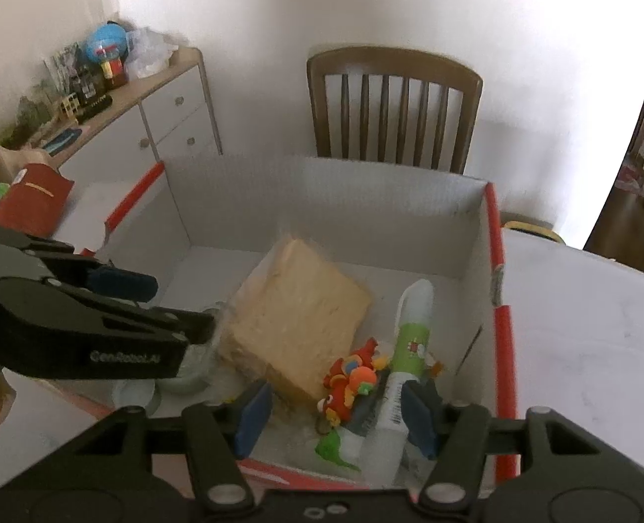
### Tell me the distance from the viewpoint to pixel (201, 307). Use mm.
319mm.

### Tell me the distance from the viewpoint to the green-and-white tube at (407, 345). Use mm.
205mm.

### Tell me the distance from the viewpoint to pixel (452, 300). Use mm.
302mm.

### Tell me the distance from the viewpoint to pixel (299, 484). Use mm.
120mm.

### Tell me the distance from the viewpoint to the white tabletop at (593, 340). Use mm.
260mm.

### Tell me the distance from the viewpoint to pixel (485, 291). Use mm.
204mm.

